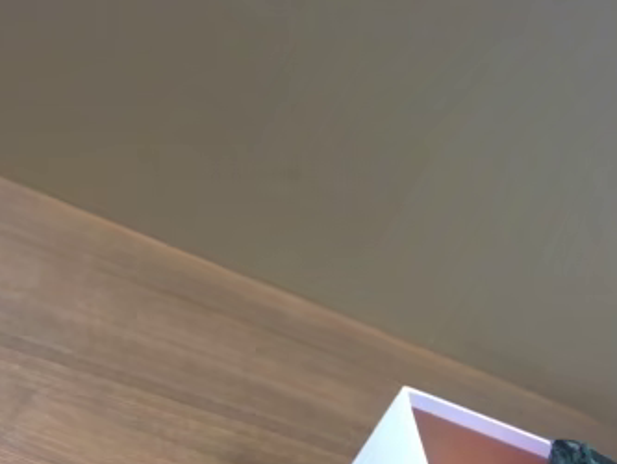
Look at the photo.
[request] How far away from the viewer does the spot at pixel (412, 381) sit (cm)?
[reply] Its depth is about 60.7 cm.
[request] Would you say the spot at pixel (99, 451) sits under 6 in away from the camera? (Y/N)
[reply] N
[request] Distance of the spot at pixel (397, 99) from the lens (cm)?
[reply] Roughly 58.4 cm.
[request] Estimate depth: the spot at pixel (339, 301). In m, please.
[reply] It's 0.666 m away.
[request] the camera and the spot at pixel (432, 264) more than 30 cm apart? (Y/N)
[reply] Y
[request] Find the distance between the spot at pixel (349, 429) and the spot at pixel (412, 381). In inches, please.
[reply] I get 5.5 in.
